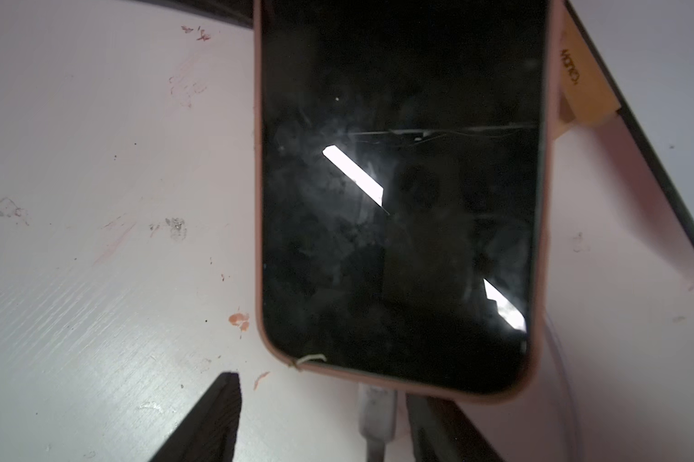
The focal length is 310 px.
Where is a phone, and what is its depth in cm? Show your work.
Position in the image: (406, 42)
Endpoints: (257, 172), (548, 172)
Span in the image = 548 - 257 = 291 px
Physical span ≈ 6.8 cm
Depth = focal length · physical span / span in the image = 310 · 6.8 / 291 = 7.2 cm
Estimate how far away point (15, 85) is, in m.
0.23
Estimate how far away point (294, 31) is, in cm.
7.9
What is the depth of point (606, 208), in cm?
23.2
